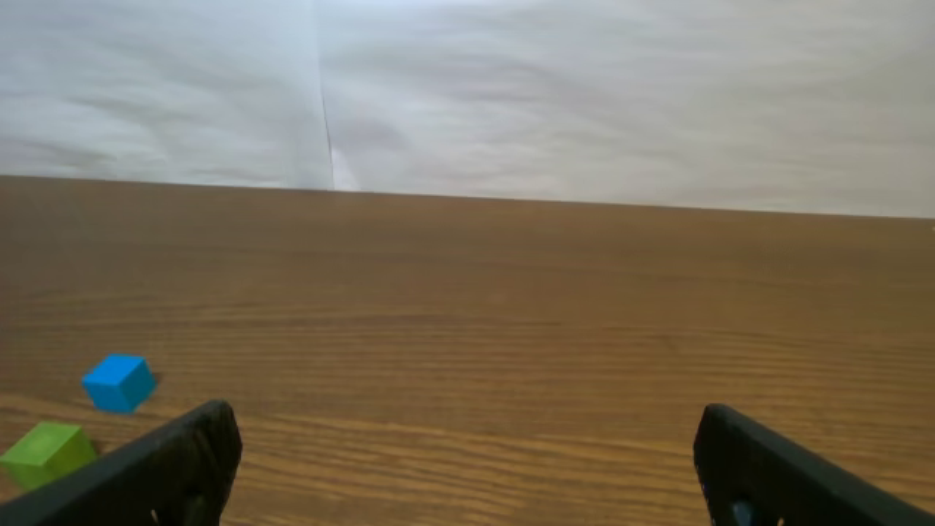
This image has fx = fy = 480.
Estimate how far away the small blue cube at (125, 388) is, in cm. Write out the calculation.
True size ~ 3.6 cm
Opposite edges: (103, 362), (138, 403)
Size in the image = sqrt((138 - 103)**2 + (403 - 362)**2) = 54 px
Depth = focal length * true size / size in the image = 480 * 3.6 / 54 = 32.0 cm
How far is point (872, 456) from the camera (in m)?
0.297
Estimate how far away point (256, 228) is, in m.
0.552
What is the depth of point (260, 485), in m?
0.274
